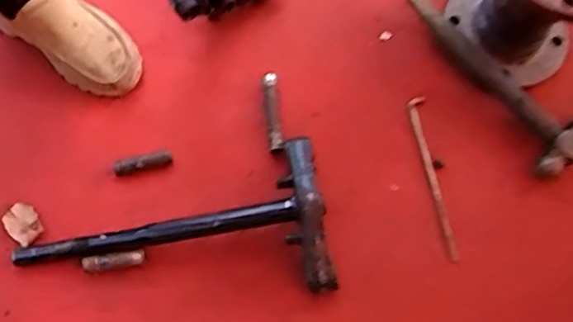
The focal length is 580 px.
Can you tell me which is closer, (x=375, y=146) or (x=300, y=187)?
(x=300, y=187)

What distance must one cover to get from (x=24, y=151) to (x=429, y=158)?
570mm

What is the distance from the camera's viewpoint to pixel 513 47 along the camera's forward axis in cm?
82.0

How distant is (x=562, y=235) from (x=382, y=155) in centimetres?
26.8

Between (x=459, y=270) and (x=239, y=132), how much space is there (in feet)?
1.167

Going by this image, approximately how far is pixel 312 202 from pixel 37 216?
1.206 feet

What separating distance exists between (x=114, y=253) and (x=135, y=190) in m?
0.105

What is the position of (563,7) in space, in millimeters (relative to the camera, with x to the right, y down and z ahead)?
(322, -178, 673)

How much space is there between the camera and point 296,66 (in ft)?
2.808

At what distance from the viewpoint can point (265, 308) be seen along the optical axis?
2.434 ft

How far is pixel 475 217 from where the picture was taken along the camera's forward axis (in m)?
0.788

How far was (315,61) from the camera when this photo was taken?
0.859 m

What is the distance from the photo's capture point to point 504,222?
2.579 feet

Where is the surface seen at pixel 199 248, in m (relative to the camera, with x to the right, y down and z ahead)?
(-0.118, 0.118, 0.786)

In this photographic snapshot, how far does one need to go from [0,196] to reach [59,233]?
9.5 cm

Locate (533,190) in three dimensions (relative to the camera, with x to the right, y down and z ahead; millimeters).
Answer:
(340, 40, 796)

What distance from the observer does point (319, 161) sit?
2.714 ft

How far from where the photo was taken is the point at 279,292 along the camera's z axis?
2.457 feet

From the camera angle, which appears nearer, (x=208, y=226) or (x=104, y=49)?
(x=208, y=226)

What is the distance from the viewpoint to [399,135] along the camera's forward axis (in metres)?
0.822
